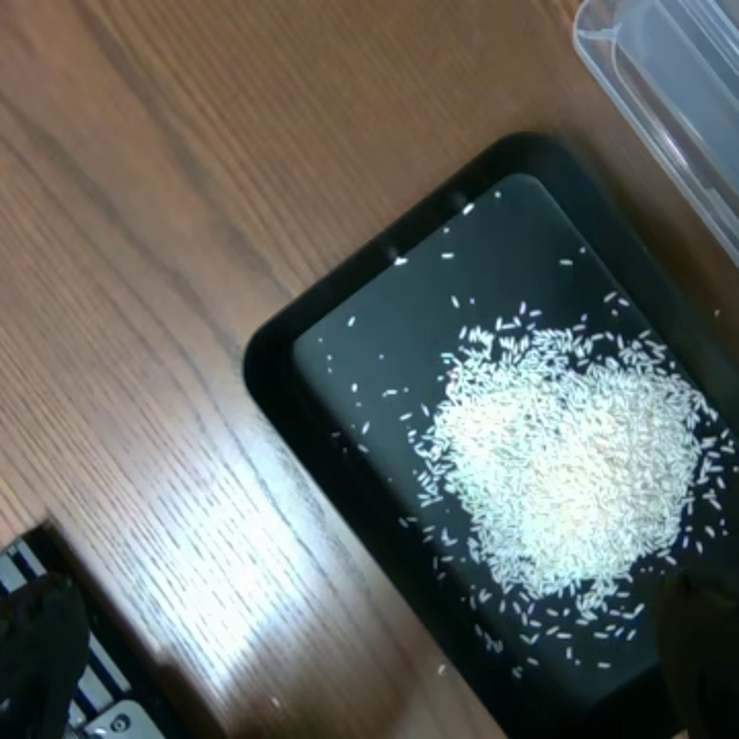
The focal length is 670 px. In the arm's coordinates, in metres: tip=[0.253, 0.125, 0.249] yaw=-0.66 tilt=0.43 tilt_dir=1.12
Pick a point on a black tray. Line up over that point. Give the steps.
Black tray: at (534, 237)
Where the gripper would land: (409, 414)
Error right in the picture ≈ 0.064 m
Error up in the picture ≈ 0.092 m
Picture right, in the arm's axes = (cos(yaw), sin(yaw)) = (cos(-0.66), sin(-0.66)) = (0.790, -0.613)
Picture up, in the arm's axes = (-sin(yaw), cos(yaw)) = (0.613, 0.790)
Move = error right × picture right + error up × picture up = 0.064 × (0.790, -0.613) + 0.092 × (0.613, 0.790) = (0.107, 0.033) m
Goal = tip + move = (0.253, 0.125) + (0.107, 0.033) = (0.360, 0.158) m
Distance to move = √(0.107² + 0.033²) = 0.112 m
Lined up to begin with (within 0.02 m)? 0.112 ≥ 0.02, so no
